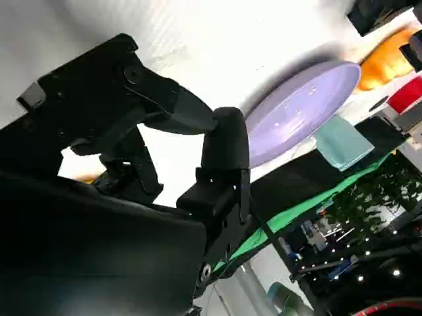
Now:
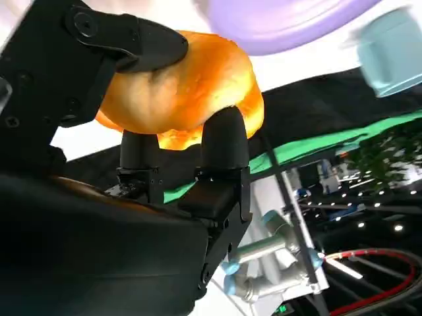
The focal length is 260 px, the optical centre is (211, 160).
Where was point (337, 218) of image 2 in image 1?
[336, 277]
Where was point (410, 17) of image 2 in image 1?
[342, 119]
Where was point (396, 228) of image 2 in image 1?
[394, 274]
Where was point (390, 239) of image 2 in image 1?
[394, 288]
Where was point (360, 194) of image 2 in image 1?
[348, 246]
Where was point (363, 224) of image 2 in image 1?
[362, 277]
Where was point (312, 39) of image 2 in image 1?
[289, 147]
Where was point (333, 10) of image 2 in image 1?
[298, 129]
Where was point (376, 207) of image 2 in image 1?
[368, 255]
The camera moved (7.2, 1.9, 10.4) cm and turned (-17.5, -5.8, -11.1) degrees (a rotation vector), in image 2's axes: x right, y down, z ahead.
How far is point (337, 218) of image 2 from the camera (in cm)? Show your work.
Match in image 1: (336, 277)
Lens distortion: small
Without the rotation = (336, 277) rotated by (17.5, 5.8, 11.1) degrees = (339, 217)
Disparity in x = 339 - 337 = 2 px, too small to triangulate
Estimated depth ~ 490.9 cm
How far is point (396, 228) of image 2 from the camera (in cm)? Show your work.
Match in image 1: (394, 274)
Lens distortion: small
Without the rotation = (394, 274) rotated by (17.5, 5.8, 11.1) degrees = (397, 227)
Disparity in x = 397 - 396 = 1 px, too small to triangulate
Estimated depth ~ 432.2 cm
